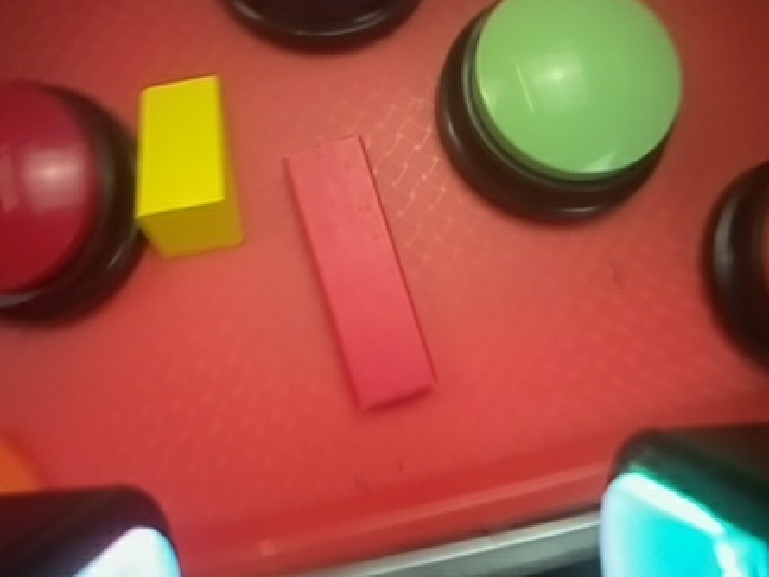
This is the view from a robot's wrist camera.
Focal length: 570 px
If a vertical crop line were drawn between the green button at pixel <571, 82> and the yellow wedge, which side, right or left, should you keep to retain the yellow wedge?
Left.
If motion from the green button at pixel <571, 82>'s position to the yellow wedge's position continued one more equal step, would it end up to the left or right of the yellow wedge?
Left.
